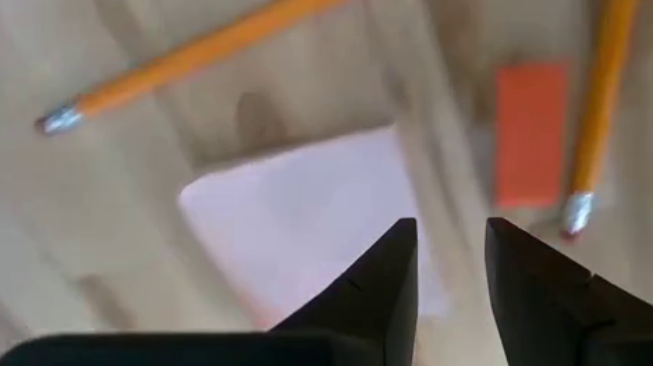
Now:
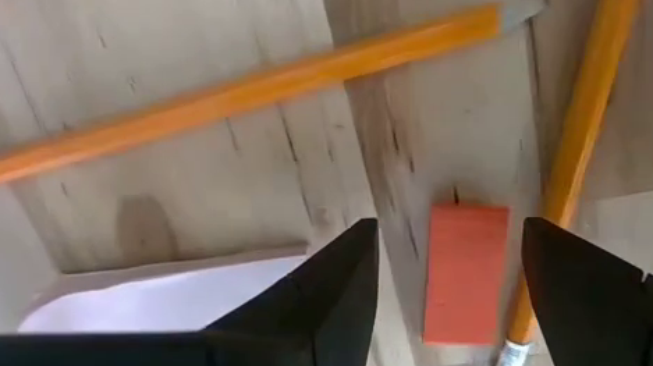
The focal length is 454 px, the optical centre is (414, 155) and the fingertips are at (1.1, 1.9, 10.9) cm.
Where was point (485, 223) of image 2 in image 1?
[546, 81]
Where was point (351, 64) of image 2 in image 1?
out of view
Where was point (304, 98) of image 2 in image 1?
out of view
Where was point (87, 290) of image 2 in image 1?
[217, 171]
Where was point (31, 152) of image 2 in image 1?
[167, 60]
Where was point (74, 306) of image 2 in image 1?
[211, 185]
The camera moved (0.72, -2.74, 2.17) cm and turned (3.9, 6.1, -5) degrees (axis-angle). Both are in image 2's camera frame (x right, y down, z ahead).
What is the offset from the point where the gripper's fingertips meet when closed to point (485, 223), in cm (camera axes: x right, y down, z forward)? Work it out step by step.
Match in image 1: (546, 81)
Lens distortion: small
Corrected for the turn = (546, 81) rotated by (-3.9, -6.1, 5) degrees = (499, 123)
Shift in y = 123 - 223 = -100 px
Pixels from centre = 123 - 155 = -32 px
Depth = (focal length · move down - pixels from centre · move ahead) / shift = (454 · (-2.74) - (-32) · 2.17) / (-100) = (-1243.96 - (-69.44)) / (-100) = -1174.52 / (-100) = 11.7 cm
Right of the camera = (x - centre x) · depth / focal length = (485 - 414) · 11.7 / 454 = 1.8 cm
Down from the camera = (y - centre y) · depth / focal length = (223 - 155) · 11.7 / 454 = 1.8 cm
From the fingertips = (right, down, depth) - fingertips = (1.8, 1.8, 11.7) - (1.1, 1.9, 10.9) = (0.7, -0.1, 0.8) cm
Between the fingers? maybe
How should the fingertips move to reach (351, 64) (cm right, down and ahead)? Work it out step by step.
Match in image 1: out of view, so can't triangulate
Depth by eye ≈ 10.3 cm
Right of the camera = (x - centre x) · depth / focal length = (351 - 414) · 10.3 / 454 = -1.4 cm
Down from the camera = (y - centre y) · depth / focal length = (64 - 155) · 10.3 / 454 = -2.1 cm
From the fingertips = (right, down, depth) - fingertips = (-1.4, -2.1, 10.3) - (1.1, 1.9, 10.9) = (-2.5, -4.0, -0.6) cm
Between the fingers? no
